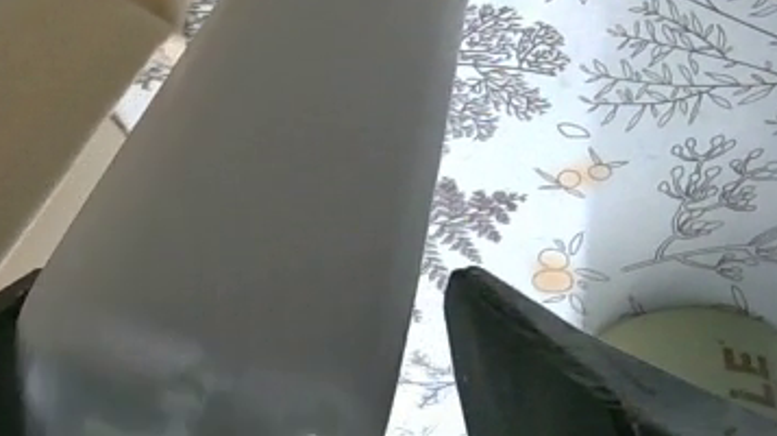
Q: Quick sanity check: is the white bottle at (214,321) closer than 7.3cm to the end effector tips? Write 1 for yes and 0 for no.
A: 1
